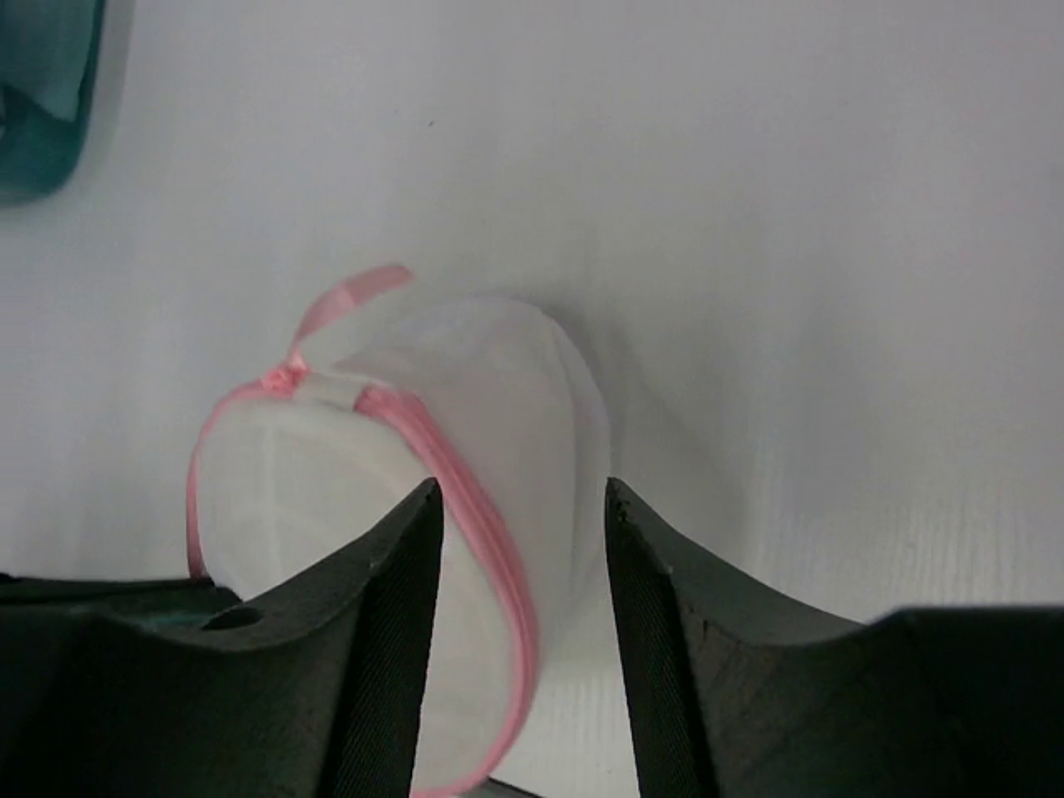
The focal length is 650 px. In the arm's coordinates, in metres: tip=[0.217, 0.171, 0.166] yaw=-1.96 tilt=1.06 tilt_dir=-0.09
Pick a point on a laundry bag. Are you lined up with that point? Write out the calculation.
Laundry bag: at (404, 386)
Spot straight below the gripper: (688, 484)
Gap right in the picture: about -0.060 m
Gap up in the picture: about 0.033 m
Picture right, in the arm's axes = (cos(yaw), sin(yaw)) = (cos(-1.96), sin(-1.96)) = (-0.379, -0.925)
Picture up, in the arm's axes = (-sin(yaw), cos(yaw)) = (0.925, -0.379)
Move = gap right * picture right + gap up * picture up = -0.060 * (-0.379, -0.925) + 0.033 * (0.925, -0.379) = (0.053, 0.043) m
Goal = tip + move = (0.217, 0.171) + (0.053, 0.043) = (0.270, 0.214) m
Length of the move = sqrt(0.053^2 + 0.043^2) = 0.068 m
Lined up (within 0.02 m)? 0.068 >= 0.02, so no
